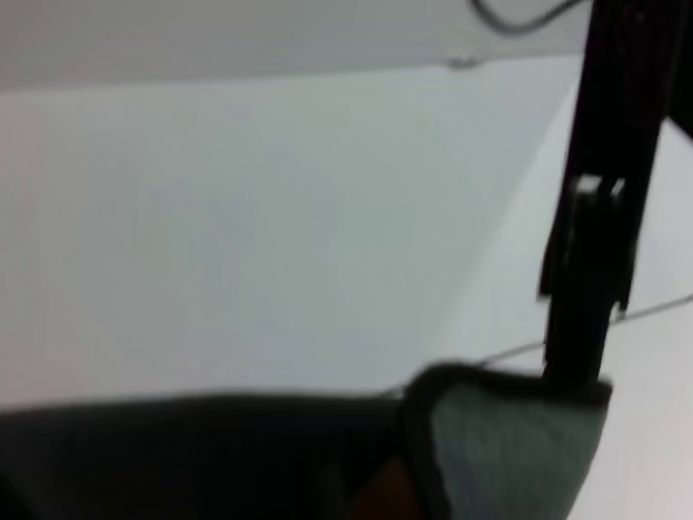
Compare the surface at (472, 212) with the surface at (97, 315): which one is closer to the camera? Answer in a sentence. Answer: Depth-wise, of the surface at (472, 212) and the surface at (97, 315), the nearer is the surface at (97, 315).
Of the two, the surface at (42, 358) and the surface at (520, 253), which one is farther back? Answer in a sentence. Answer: For the surface at (42, 358) versus the surface at (520, 253), the deeper object is the surface at (520, 253).
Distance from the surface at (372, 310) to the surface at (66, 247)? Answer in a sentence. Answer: The estimated distance from the surface at (372, 310) to the surface at (66, 247) is 22.5 centimeters.
